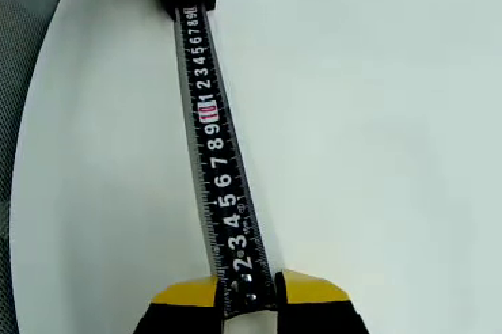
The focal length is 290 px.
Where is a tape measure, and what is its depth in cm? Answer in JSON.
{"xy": [229, 227], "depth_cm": 12.9}
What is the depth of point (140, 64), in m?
0.192
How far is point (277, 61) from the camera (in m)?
0.183
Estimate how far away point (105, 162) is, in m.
0.161
